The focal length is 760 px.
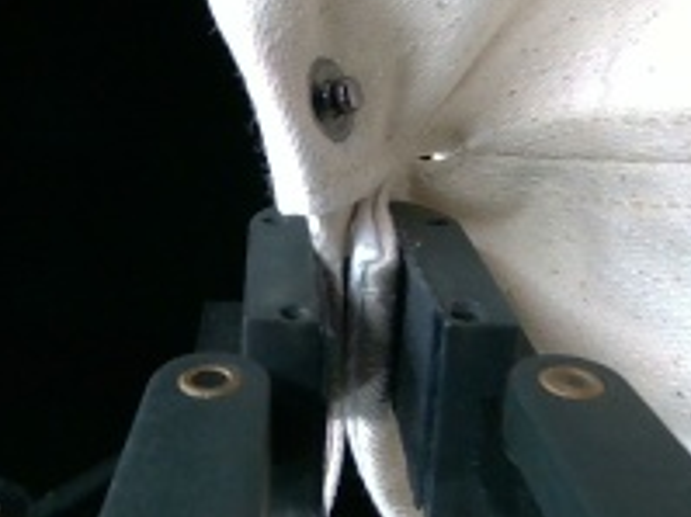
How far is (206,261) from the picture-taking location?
1221 millimetres

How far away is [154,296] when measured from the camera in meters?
1.188

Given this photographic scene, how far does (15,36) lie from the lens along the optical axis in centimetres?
105.0

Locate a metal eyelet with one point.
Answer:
(338, 102)

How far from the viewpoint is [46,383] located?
112.2 centimetres

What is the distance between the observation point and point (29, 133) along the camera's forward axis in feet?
3.517

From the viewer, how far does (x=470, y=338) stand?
0.075 metres

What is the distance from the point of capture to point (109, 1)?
1109 millimetres

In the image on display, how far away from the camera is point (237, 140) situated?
4.017ft
